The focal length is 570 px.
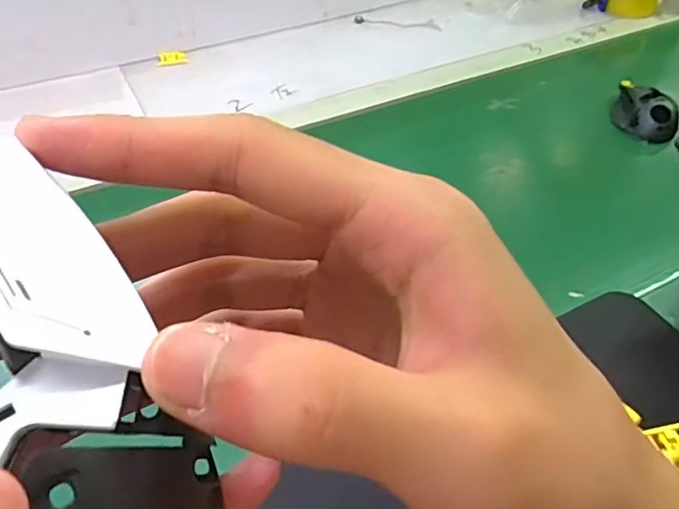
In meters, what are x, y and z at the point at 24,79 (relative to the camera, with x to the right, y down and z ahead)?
(-0.450, -0.249, 0.814)

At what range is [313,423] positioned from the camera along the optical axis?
0.091 metres

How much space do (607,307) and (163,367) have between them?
51.6cm

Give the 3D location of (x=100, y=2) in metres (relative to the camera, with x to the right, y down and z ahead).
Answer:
(-0.332, -0.350, 0.793)

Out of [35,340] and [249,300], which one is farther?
[249,300]

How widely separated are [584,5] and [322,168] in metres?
1.046

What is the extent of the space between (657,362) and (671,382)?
0.019 metres

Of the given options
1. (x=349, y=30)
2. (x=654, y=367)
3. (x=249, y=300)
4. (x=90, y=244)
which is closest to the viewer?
(x=90, y=244)

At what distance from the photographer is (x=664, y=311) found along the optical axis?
50.9 centimetres

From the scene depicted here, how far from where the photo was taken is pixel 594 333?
1.769 feet

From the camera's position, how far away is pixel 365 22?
3.160 ft

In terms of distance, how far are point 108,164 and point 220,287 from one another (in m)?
0.054

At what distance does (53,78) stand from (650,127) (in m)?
0.816

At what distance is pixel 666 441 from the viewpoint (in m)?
0.415

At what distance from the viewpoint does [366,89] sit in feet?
2.692

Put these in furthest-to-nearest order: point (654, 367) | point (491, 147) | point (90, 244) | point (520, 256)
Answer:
point (520, 256) → point (491, 147) → point (654, 367) → point (90, 244)

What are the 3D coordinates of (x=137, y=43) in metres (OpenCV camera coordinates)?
(-0.297, -0.311, 0.840)

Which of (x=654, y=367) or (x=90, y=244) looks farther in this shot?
(x=654, y=367)

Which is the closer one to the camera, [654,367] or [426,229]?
[426,229]

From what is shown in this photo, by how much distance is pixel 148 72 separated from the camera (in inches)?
33.09

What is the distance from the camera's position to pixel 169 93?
2.627 feet

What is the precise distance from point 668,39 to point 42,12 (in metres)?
0.986

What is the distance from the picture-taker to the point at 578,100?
1133 mm
